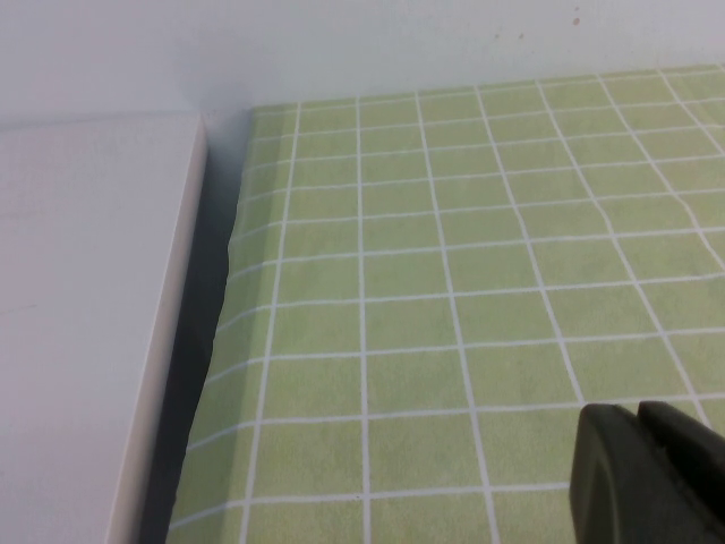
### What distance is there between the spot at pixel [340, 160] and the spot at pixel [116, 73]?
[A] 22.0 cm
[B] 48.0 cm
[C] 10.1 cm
[A]

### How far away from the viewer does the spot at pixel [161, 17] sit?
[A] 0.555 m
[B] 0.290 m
[A]

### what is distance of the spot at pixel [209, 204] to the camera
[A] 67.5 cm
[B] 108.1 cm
[A]

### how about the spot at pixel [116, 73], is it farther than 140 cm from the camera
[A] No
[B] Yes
[A]

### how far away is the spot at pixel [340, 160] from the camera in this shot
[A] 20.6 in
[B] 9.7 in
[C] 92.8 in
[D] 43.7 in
[A]

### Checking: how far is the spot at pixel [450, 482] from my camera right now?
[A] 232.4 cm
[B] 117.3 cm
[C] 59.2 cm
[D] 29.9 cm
[D]

